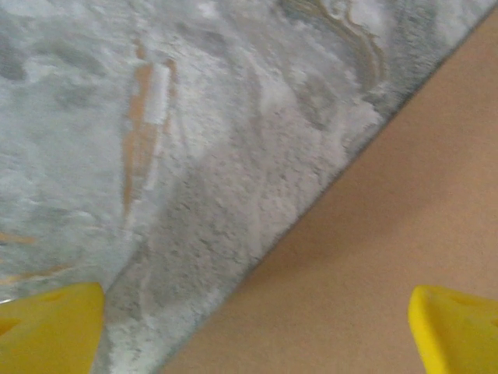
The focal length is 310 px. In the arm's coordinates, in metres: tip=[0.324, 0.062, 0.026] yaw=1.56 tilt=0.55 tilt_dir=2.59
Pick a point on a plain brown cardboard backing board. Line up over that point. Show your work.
Plain brown cardboard backing board: at (407, 220)
Going straight down, the gripper lands at: (246, 289)
Offset right in the picture ≈ 0.068 m
Offset up in the picture ≈ 0.022 m
Picture right, in the arm's axes = (cos(yaw), sin(yaw)) = (cos(1.56), sin(1.56)) = (0.011, 1.000)
Picture up, in the arm's axes = (-sin(yaw), cos(yaw)) = (-1.000, 0.011)
Move = offset right × picture right + offset up × picture up = 0.068 × (0.011, 1.000) + 0.022 × (-1.000, 0.011) = (-0.021, 0.068) m
Goal = tip + move = (0.324, 0.062) + (-0.021, 0.068) = (0.303, 0.130) m
Distance to move = √((-0.021)² + 0.068²) = 0.071 m
Lined up to begin with (within 0.02 m)? 0.071 ≥ 0.02, so no
